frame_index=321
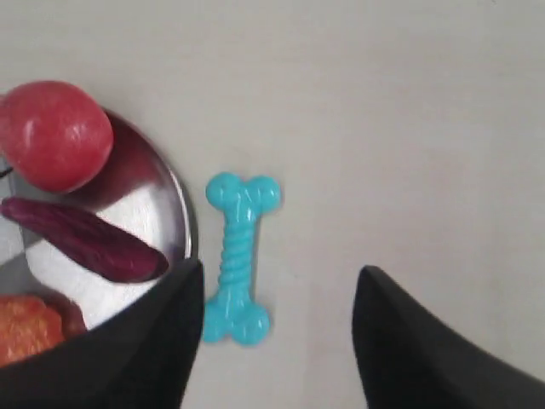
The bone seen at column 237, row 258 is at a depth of 0.317 m.
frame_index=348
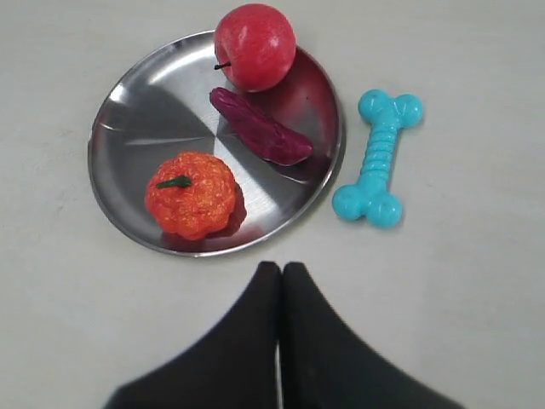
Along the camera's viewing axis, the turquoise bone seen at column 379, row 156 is 0.376 m out.
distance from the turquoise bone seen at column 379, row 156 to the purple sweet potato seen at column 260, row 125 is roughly 0.112 m
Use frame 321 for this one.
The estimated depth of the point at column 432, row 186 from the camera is 0.358 m.
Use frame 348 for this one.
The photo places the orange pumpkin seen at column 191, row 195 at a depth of 0.355 m.
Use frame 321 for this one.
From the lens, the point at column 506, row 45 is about 0.390 m away.
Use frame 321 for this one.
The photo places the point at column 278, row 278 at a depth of 0.335 m.
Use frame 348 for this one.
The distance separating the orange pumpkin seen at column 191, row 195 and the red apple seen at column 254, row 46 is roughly 0.151 m.
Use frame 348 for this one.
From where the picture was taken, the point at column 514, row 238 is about 0.350 m away.
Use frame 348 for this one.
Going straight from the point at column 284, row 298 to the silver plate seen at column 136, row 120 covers 0.395 m.
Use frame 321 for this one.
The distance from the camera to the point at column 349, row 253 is 0.342 m.
